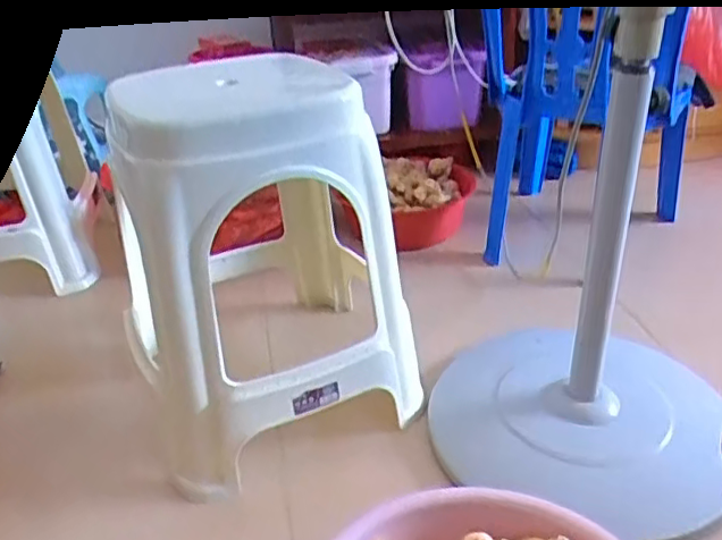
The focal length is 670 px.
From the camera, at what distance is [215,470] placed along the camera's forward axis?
2.666 feet

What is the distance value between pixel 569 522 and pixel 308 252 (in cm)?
60.7

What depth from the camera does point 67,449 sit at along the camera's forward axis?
3.102 feet

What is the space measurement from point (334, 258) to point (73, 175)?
73.3cm

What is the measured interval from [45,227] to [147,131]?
0.682 metres

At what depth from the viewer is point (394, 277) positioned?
0.845m

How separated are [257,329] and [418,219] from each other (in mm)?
394

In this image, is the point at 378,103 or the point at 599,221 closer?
the point at 599,221

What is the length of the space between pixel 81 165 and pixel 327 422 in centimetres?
89.0

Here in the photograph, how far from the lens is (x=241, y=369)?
1.136 metres

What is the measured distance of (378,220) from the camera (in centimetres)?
79.3

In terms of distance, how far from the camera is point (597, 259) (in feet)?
3.784

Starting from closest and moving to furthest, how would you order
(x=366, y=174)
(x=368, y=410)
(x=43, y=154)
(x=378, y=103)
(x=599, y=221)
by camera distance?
(x=366, y=174) < (x=368, y=410) < (x=599, y=221) < (x=43, y=154) < (x=378, y=103)

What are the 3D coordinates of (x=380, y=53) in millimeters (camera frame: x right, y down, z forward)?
(45, -486, 1513)

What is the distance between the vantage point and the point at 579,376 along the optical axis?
123.2 cm

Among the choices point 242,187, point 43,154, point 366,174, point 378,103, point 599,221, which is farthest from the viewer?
point 378,103

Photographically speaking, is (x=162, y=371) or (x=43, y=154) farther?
(x=43, y=154)

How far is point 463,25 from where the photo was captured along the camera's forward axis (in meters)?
1.345

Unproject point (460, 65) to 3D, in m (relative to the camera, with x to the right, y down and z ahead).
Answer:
(0.208, -0.428, 1.407)

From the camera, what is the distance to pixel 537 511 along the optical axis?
62.5 centimetres

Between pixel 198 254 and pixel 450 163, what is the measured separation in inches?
33.72

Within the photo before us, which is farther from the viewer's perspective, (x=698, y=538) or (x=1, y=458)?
(x=1, y=458)

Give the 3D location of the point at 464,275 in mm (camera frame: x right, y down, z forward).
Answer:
(185, 9, 1201)
